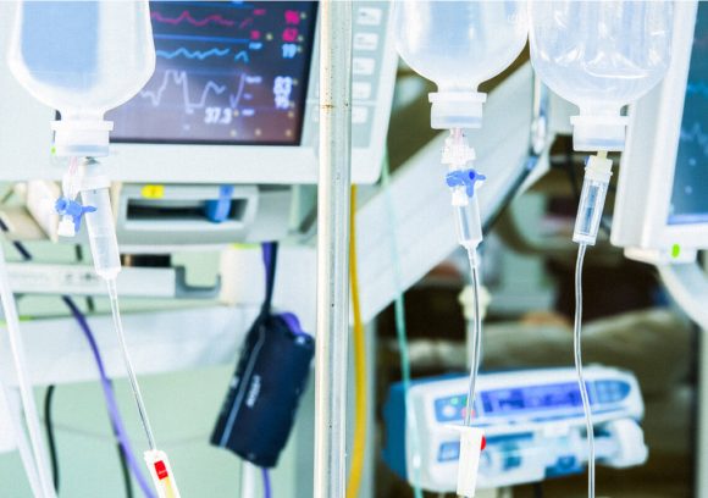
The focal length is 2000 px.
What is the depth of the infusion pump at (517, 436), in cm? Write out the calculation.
Opposite edges: (384, 439), (642, 417)
Actual size ≈ 22.4 cm
Size in the image = √((642 - 384)² + (439 - 417)²) = 259 px
Depth = focal length · actual size / size in the image = 2000 · 22.4 / 259 = 173.0 cm
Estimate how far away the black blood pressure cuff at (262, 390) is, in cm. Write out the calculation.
Opposite edges: (293, 314), (242, 459)
Actual size ≈ 12.3 cm
Size in the image = √((293 - 242)² + (459 - 314)²) = 154 px
Depth = focal length · actual size / size in the image = 2000 · 12.3 / 154 = 159.7 cm
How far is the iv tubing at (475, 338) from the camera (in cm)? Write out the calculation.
Opposite edges: (473, 248), (470, 424)
Actual size ≈ 11.4 cm
Size in the image = √((473 - 470)² + (424 - 248)²) = 176 px
Depth = focal length · actual size / size in the image = 2000 · 11.4 / 176 = 129.5 cm
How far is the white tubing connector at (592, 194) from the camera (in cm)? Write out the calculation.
Opposite edges: (601, 154), (585, 245)
Actual size ≈ 6.1 cm
Size in the image = √((601 - 585)² + (245 - 154)²) = 92 px
Depth = focal length · actual size / size in the image = 2000 · 6.1 / 92 = 132.6 cm
